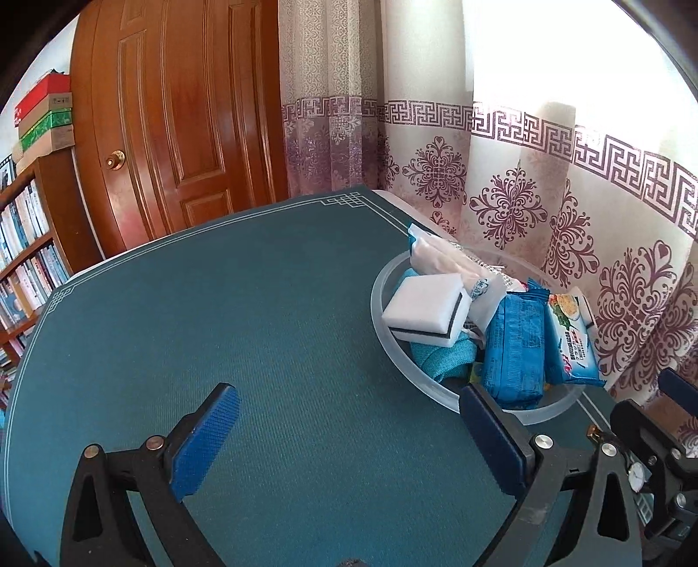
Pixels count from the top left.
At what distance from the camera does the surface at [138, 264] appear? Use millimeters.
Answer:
Estimated at 358 millimeters.
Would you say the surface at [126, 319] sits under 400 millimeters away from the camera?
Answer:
yes
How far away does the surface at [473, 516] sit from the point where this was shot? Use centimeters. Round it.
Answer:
12 centimeters, roughly.
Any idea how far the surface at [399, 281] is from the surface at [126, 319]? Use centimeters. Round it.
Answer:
35 centimeters
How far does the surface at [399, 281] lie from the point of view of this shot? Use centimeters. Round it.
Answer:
Close to 26 centimeters.
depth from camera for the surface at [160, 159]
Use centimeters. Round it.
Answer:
I'd say 65 centimeters.
